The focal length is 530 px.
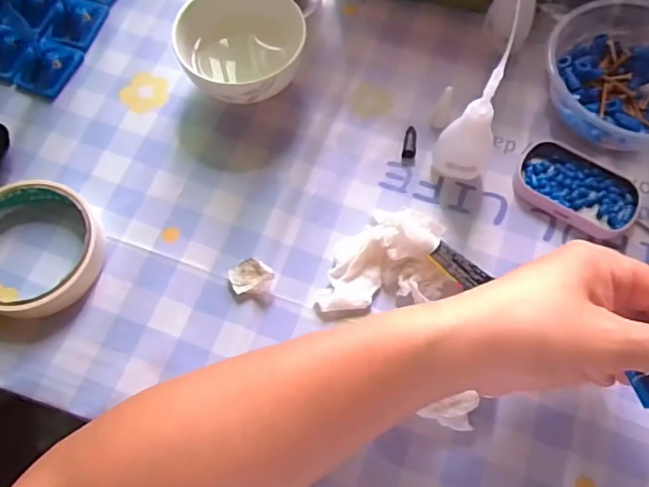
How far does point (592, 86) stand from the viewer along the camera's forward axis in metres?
0.380

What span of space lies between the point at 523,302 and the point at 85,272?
25.5 centimetres

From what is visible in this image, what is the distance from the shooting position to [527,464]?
29.7cm

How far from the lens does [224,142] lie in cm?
38.2

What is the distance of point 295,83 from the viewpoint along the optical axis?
0.400m

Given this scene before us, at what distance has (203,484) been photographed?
0.746 ft

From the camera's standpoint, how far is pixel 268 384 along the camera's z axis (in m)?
0.244

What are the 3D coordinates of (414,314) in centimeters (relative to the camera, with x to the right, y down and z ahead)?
(4.2, 3.3, 25.0)

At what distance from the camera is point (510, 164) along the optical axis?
1.234 feet

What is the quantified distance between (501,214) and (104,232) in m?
0.265

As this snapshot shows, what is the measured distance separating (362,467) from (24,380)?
8.18 inches

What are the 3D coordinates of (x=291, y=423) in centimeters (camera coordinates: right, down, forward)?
(-1.5, 8.0, 23.3)

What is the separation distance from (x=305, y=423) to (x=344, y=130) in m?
0.225

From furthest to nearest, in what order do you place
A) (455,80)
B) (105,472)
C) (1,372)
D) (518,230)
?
(455,80), (518,230), (1,372), (105,472)

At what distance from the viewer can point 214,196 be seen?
14.40 inches

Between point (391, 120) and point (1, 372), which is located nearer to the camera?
point (1, 372)

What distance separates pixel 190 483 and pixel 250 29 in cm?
29.2

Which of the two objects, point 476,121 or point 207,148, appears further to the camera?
point 207,148

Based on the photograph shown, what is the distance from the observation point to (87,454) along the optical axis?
0.769 ft

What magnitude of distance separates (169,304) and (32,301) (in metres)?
0.082

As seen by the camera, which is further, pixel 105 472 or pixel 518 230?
pixel 518 230

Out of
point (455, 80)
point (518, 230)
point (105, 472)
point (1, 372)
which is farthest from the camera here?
point (455, 80)

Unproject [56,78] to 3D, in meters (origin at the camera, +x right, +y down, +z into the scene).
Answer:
(-0.200, -0.123, 0.393)
